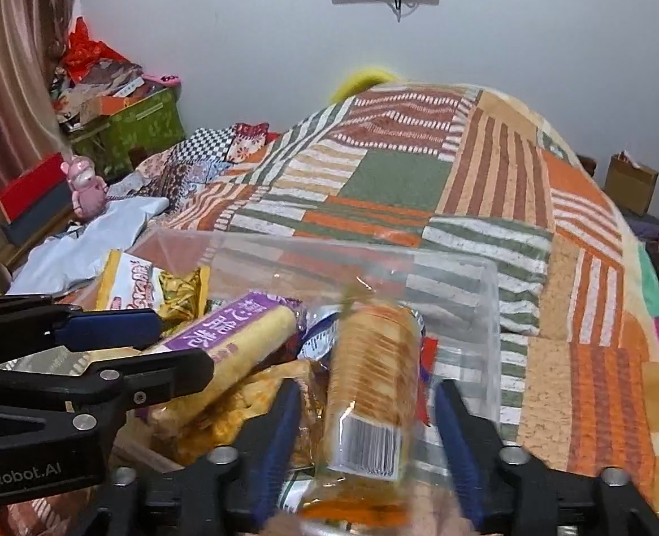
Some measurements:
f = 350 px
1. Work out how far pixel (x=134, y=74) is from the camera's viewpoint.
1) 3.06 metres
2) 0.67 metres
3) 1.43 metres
3)
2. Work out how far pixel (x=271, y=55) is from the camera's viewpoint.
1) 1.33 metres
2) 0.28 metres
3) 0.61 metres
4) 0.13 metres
1)
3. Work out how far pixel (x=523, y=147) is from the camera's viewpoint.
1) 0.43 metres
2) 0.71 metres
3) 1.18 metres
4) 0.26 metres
1)
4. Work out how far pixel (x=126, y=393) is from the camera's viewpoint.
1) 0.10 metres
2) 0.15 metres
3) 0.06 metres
1)
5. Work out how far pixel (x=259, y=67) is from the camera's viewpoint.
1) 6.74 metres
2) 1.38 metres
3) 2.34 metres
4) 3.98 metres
2)
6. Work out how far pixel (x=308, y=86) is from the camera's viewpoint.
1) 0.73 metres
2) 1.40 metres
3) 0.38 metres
2)
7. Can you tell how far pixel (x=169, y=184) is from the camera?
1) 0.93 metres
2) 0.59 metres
1)
